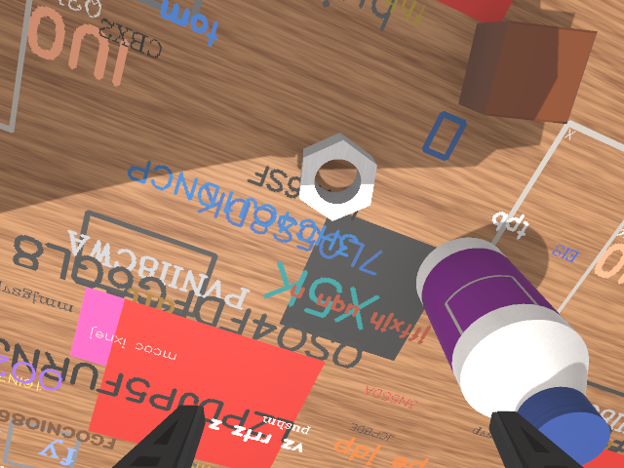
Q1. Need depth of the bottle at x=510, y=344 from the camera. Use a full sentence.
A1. The range from the camera to the bottle at x=510, y=344 is 189 millimetres.

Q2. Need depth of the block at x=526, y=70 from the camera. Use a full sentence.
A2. The range from the camera to the block at x=526, y=70 is 196 millimetres.

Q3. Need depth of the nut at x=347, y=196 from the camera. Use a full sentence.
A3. The range from the camera to the nut at x=347, y=196 is 246 millimetres.

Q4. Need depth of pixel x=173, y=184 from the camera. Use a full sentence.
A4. The range from the camera to pixel x=173, y=184 is 255 millimetres.

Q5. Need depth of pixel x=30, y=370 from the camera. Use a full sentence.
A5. The range from the camera to pixel x=30, y=370 is 305 millimetres.

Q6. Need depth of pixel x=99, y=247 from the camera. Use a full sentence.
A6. The range from the camera to pixel x=99, y=247 is 269 millimetres.

